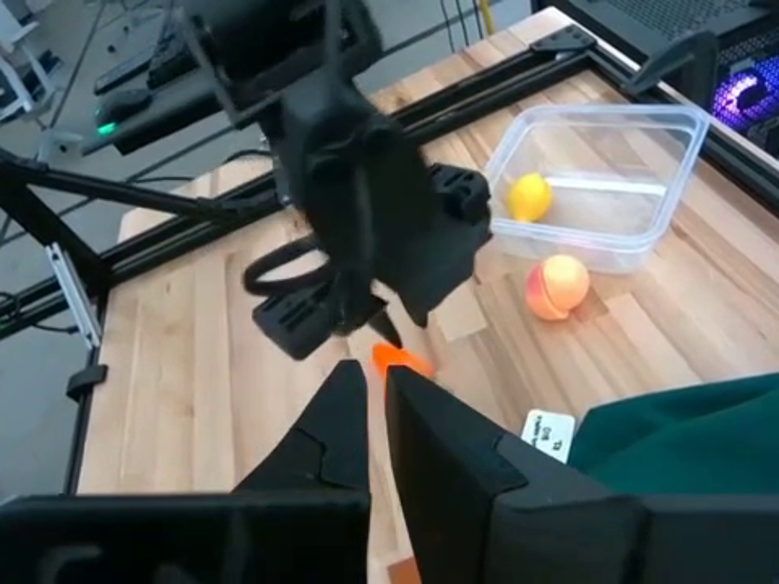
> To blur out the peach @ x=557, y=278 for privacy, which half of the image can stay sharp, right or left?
left
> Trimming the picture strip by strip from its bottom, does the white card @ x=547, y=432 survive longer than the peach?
no
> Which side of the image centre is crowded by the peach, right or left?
right
